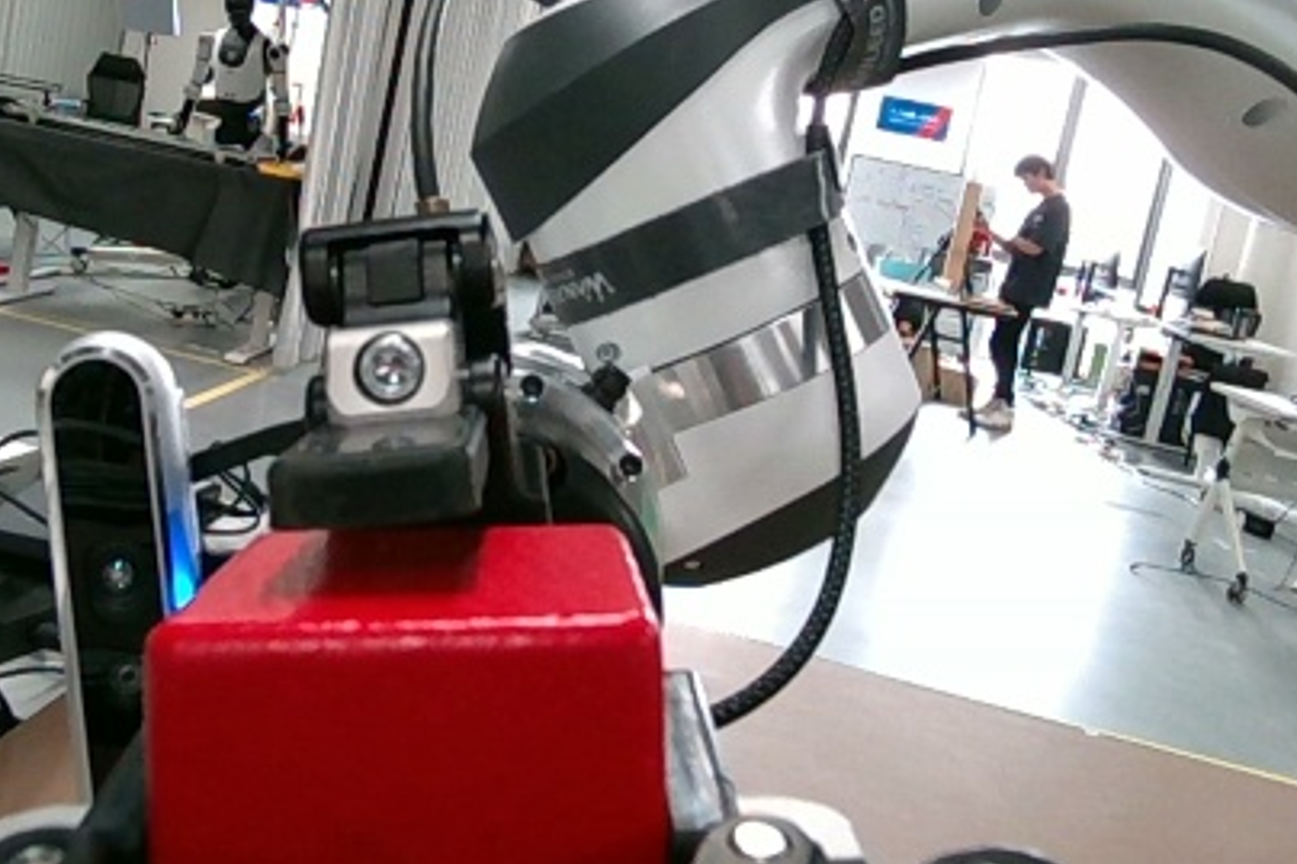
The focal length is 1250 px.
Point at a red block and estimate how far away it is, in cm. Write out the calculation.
Pixel: (409, 791)
Edge pixels: (149, 786), (662, 772)
Apparent span = sqrt((662 - 149)**2 + (786 - 772)**2) = 513 px
Actual span ~ 4.7 cm
Depth = focal length * actual span / apparent span = 1250 * 4.7 / 513 = 11.5 cm
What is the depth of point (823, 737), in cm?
113.0
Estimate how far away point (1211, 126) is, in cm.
47.7
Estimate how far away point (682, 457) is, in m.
0.415
